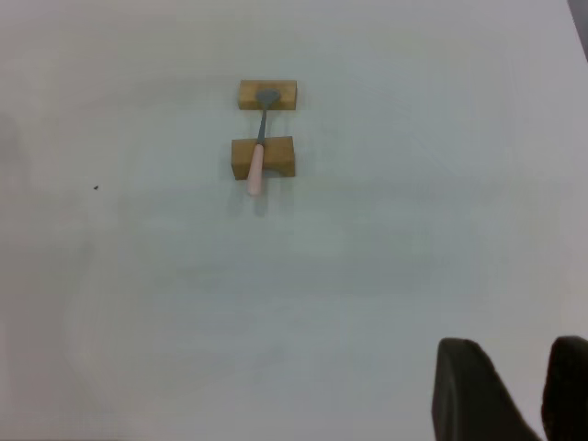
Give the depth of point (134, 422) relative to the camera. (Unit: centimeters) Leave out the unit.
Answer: 45.3
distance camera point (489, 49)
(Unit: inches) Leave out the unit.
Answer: 24.4
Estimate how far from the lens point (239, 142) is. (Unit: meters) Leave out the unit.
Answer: 0.544
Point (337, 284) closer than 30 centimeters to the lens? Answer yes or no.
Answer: No
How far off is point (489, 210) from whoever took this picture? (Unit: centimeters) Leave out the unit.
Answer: 52.4
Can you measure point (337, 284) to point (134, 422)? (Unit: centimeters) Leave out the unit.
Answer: 20.3
